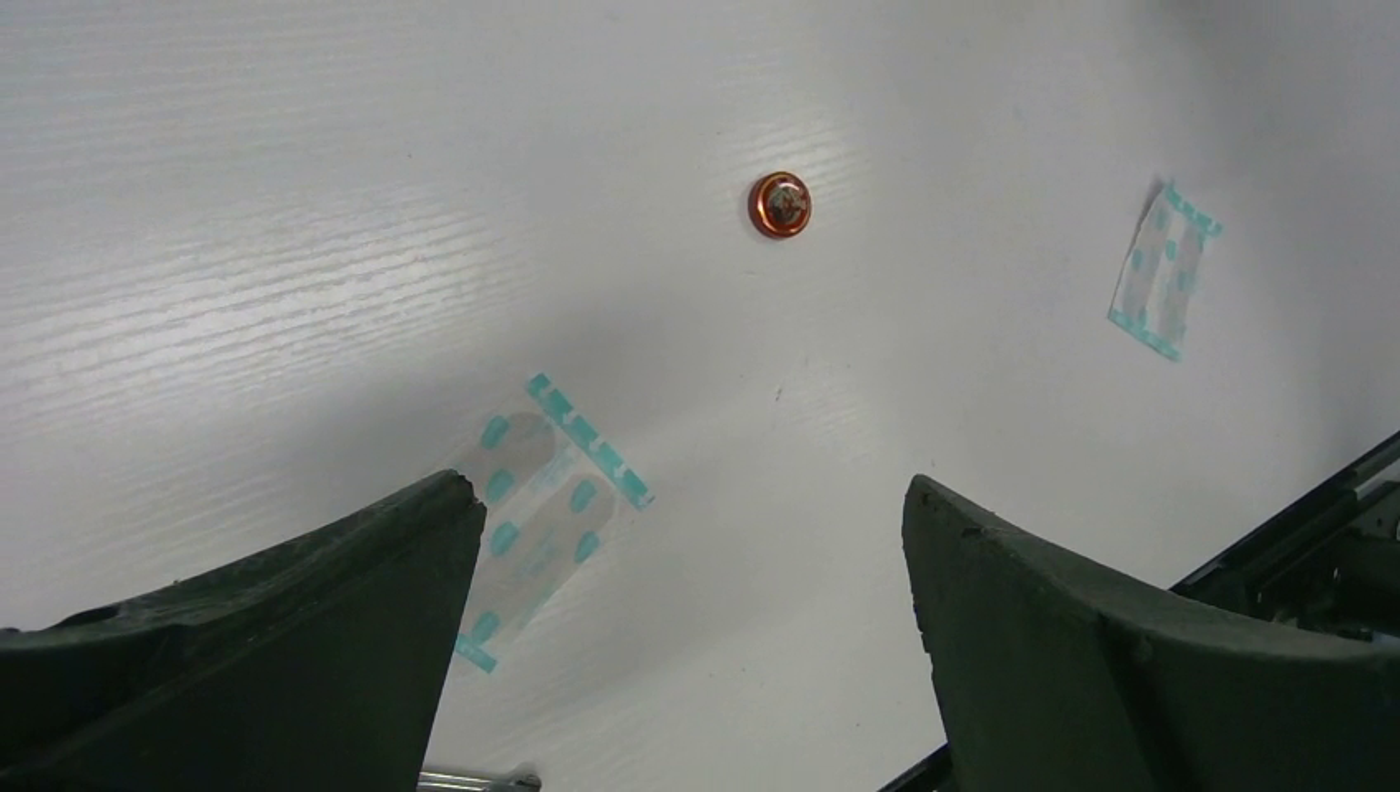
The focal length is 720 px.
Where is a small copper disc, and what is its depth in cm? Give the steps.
Location: (780, 198)
Edge pixels: (772, 173), (787, 236)
Size in pixels = sqrt((787 - 772)^2 + (236 - 173)^2) = 65 px
Real size: about 2.5 cm
Distance from the camera = focal length * real size / size in pixels = 720 * 2.5 / 65 = 27.7 cm
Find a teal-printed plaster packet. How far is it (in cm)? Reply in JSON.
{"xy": [1159, 276], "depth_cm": 39.9}
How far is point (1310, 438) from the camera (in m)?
0.476
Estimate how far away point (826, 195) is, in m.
0.302
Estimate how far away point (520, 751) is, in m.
0.259
